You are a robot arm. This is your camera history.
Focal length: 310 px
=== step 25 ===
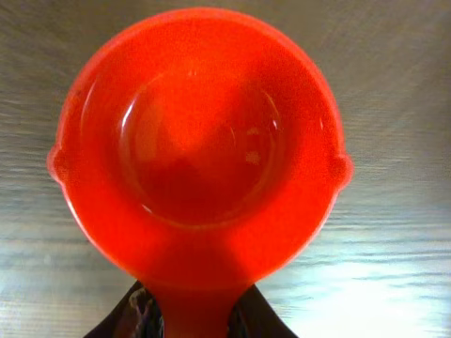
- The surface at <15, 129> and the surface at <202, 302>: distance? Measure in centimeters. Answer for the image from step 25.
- 9.1 centimeters
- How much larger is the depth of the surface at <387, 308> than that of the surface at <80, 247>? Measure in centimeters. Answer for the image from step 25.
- 2.7 centimeters
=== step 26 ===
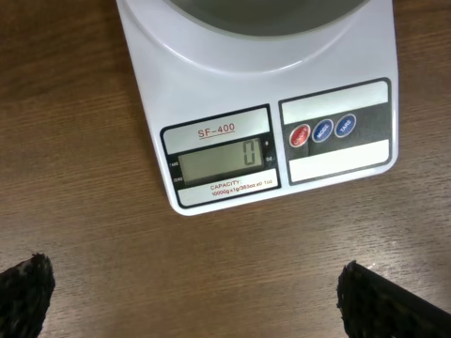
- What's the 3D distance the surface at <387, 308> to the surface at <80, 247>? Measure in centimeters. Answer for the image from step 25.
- 13.8 centimeters
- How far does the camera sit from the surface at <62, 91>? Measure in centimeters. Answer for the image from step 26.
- 19.5 centimeters
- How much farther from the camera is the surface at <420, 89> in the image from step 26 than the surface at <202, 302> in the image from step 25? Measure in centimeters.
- 13.8 centimeters
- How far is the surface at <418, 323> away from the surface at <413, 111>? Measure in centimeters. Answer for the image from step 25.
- 9.8 centimeters
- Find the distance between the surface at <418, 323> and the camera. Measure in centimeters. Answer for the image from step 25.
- 14.8 centimeters
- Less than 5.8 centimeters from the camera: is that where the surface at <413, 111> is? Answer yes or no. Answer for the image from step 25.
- No
